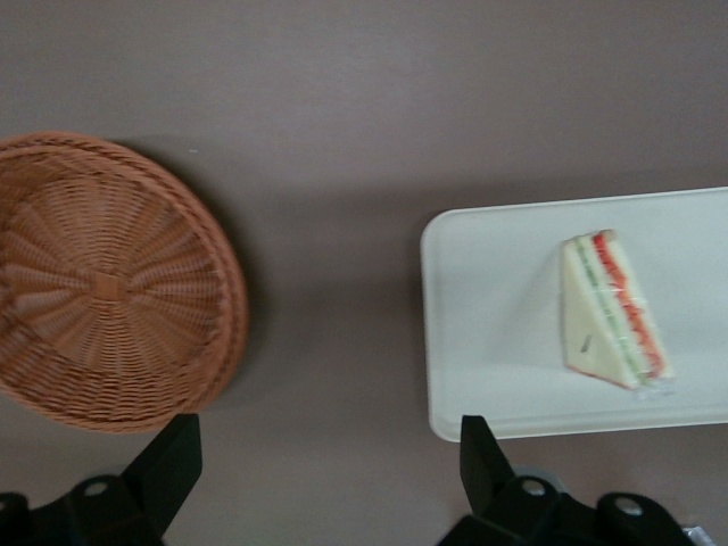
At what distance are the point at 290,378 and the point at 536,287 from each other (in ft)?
0.918

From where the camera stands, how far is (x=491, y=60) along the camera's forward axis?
38.5 cm

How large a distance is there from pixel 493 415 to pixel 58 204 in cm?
49.9

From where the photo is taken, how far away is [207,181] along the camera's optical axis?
1.377 feet

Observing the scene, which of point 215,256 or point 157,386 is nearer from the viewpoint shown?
point 215,256

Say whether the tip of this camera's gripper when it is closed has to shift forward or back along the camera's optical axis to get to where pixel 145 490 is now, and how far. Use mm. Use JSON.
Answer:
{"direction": "back", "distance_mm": 51}

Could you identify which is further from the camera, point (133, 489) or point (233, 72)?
point (233, 72)

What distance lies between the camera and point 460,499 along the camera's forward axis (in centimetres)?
54.2

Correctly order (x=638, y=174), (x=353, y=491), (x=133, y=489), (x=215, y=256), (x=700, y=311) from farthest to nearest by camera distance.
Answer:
(x=353, y=491), (x=700, y=311), (x=638, y=174), (x=215, y=256), (x=133, y=489)

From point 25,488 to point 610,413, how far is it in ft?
2.327

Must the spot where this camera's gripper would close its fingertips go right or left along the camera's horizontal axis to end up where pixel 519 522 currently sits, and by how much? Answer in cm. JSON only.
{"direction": "right", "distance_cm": 4.4}

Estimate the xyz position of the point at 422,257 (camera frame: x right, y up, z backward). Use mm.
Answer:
(55, 21, -439)

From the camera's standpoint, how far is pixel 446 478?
0.532 meters

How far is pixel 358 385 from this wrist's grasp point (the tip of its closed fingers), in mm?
334

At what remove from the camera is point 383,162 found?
1.358 ft

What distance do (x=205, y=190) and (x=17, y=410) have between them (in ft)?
1.162

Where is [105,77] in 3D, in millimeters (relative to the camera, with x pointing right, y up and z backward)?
(-235, 180, -393)

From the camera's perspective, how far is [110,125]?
40.5cm

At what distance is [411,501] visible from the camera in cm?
54.4

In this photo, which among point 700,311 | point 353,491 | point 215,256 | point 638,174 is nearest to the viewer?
point 215,256

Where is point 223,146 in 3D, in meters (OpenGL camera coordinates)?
(-0.134, 0.124, -0.410)

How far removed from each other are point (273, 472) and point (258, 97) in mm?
421

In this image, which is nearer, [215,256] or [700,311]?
[215,256]

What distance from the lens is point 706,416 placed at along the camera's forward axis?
1.639ft

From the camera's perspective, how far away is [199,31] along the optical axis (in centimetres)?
38.0

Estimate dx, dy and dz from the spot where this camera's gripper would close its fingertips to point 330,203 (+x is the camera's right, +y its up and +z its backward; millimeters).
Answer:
(-23, 126, -263)

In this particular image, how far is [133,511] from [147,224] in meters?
0.378
